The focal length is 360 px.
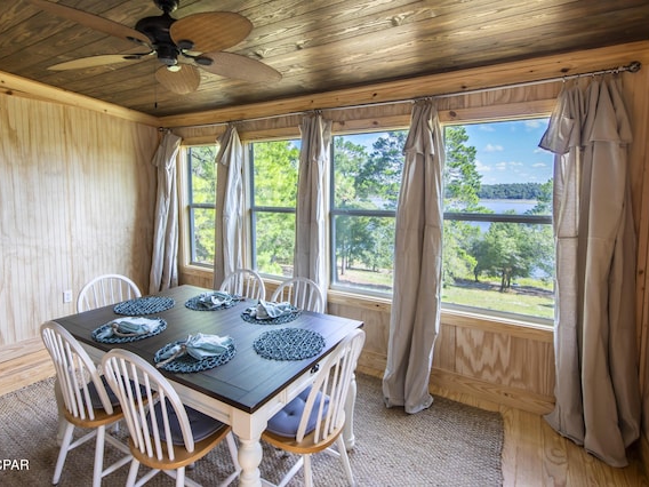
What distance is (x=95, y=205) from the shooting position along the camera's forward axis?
11.8 feet

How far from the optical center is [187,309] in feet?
7.48

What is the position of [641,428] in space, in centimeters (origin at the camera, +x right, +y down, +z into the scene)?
(179, 105, 211)

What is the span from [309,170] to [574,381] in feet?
7.65

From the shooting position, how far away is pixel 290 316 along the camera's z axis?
7.08 ft

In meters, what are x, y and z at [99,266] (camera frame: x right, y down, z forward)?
(-2.33, 0.24, 3.67)

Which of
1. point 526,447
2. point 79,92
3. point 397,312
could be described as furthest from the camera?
point 79,92

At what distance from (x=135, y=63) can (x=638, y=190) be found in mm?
3264

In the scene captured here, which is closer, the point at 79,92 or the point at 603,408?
the point at 603,408

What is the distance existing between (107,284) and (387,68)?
3302 millimetres

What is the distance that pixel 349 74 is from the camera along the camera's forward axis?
266cm

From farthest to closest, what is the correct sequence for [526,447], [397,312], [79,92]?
[79,92]
[397,312]
[526,447]

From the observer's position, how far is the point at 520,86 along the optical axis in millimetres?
2363

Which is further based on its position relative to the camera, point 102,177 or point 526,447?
point 102,177

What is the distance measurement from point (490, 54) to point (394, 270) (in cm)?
152

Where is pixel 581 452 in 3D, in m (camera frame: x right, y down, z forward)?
(1.46, 1.19, 2.12)

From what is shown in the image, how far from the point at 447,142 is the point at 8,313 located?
3.85m

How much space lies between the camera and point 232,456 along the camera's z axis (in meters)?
1.87

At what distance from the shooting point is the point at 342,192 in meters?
3.18

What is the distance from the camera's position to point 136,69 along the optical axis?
2563 mm

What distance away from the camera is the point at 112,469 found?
172cm

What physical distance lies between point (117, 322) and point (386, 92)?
7.87ft

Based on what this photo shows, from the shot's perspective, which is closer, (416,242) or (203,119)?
(416,242)
